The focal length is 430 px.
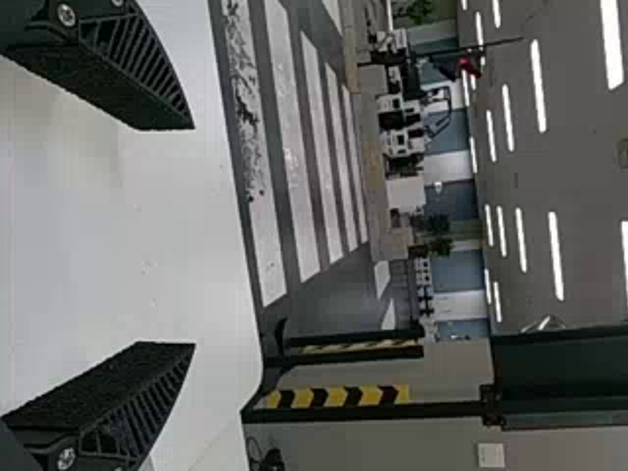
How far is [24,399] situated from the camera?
0.966 feet

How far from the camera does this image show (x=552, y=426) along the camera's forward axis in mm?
1399

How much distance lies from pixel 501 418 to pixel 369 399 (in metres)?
0.980

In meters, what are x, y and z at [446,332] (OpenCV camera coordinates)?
(4.176, 3.062, 13.155)

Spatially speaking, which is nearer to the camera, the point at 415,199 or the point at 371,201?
the point at 371,201

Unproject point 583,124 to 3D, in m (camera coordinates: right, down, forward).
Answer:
(2.842, -1.170, 4.267)

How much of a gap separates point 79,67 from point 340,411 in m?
1.461

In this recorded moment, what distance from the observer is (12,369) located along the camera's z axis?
0.290m

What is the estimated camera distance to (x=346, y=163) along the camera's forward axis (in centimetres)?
542.7

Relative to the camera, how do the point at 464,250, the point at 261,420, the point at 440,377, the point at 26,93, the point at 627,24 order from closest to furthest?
the point at 26,93 < the point at 261,420 < the point at 440,377 < the point at 627,24 < the point at 464,250

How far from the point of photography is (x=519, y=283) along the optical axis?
858.8 centimetres

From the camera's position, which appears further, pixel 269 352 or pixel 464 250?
pixel 464 250

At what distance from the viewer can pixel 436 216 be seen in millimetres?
13130

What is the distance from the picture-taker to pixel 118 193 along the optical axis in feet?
1.310

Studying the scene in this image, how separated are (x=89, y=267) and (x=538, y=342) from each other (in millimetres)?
1445

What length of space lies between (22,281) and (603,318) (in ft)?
17.080

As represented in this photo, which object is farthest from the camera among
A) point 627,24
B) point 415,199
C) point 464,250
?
point 464,250

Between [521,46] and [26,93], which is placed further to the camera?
[521,46]

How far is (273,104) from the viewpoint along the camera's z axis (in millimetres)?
3053

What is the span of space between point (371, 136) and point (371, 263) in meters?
2.327

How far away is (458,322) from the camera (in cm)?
1303.1

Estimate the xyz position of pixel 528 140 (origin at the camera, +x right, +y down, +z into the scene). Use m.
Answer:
(3.455, -1.533, 6.596)

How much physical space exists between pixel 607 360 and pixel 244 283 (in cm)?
129.8
